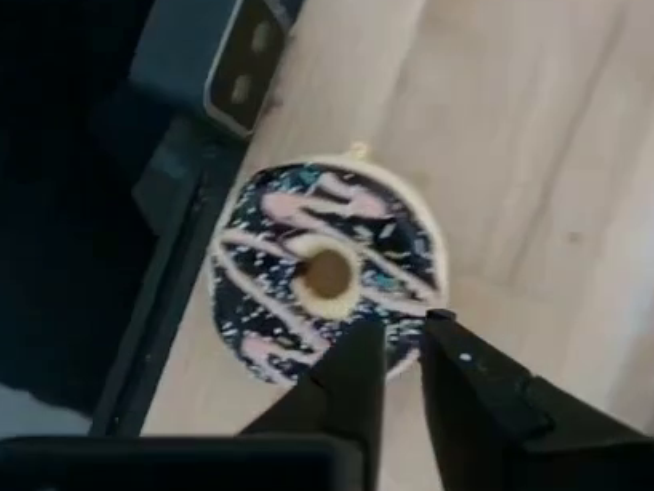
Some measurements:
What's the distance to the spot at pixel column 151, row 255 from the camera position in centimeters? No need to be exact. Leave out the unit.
21
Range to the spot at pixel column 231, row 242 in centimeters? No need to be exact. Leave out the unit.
17
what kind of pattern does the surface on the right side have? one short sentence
It has a light wood-grain pattern.
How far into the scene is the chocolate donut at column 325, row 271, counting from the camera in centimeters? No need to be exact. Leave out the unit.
17
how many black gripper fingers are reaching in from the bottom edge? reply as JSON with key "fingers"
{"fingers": 2}
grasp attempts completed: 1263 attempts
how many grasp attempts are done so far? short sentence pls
1263 grasp attempts are done so far.
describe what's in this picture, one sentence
A toy-like donut with dark icing, pink drizzle and sprinkles lies on a pale surface beside a dark object, with black gripper fingers just below it.
